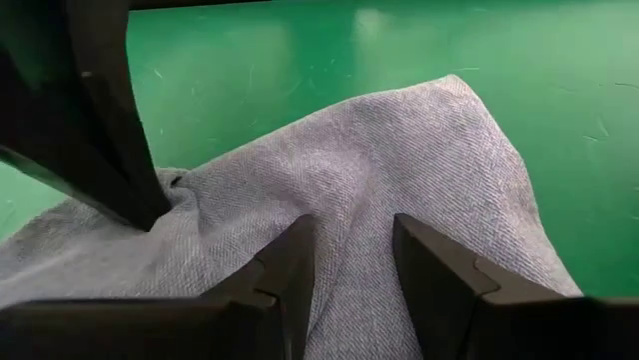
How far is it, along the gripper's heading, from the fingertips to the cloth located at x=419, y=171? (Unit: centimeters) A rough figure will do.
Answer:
2 cm.
